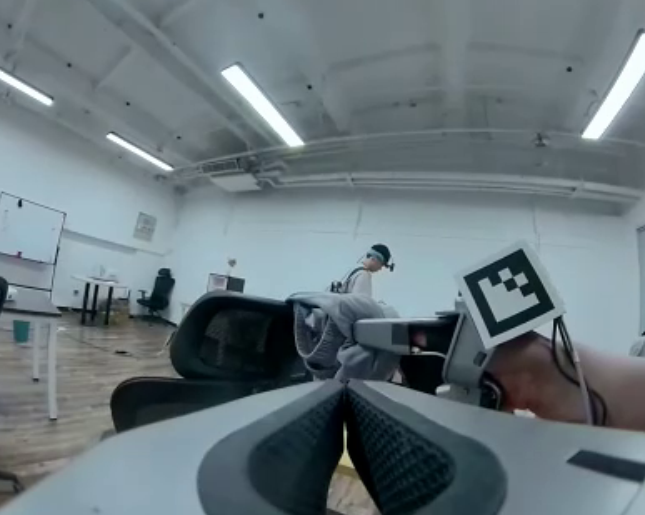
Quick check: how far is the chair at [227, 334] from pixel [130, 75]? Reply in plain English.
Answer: The real-world distance between the chair at [227, 334] and pixel [130, 75] is approximately 4.35 m.
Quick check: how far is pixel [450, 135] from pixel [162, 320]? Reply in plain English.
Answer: The real-world distance between pixel [450, 135] and pixel [162, 320] is approximately 6.85 m.
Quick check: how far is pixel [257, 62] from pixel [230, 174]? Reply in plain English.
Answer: The real-world distance between pixel [257, 62] and pixel [230, 174] is approximately 2.06 m.
